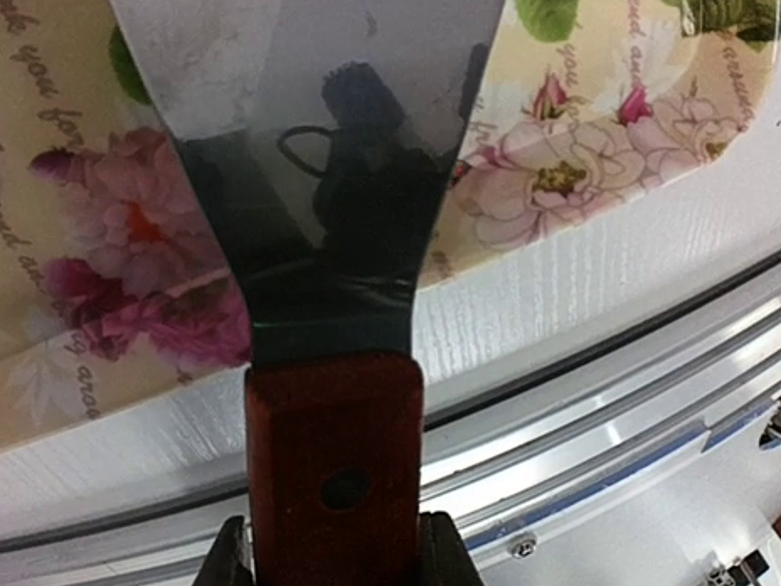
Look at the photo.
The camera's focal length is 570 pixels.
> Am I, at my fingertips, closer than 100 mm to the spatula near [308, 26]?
yes
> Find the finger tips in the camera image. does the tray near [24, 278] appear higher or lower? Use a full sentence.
The tray near [24, 278] is higher in the camera image.
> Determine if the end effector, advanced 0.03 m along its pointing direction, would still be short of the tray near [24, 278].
no
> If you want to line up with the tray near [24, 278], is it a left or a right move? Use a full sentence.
Relative to the gripper, the tray near [24, 278] is on the left.
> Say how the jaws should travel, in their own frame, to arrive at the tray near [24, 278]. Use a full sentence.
Move 56 mm to the left, 44 mm up and 17 mm forward.
